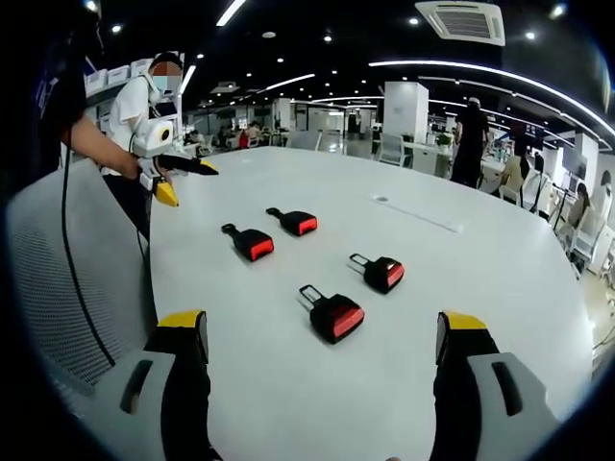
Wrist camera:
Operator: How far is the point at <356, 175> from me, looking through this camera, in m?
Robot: 0.884 m
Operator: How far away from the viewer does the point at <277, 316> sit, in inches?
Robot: 9.3 in
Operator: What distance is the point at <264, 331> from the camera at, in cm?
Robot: 21.3 cm
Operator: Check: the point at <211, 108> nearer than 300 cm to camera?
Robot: no
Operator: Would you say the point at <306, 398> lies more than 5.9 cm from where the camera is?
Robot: yes
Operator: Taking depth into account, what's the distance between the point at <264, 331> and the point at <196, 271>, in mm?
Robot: 174 mm
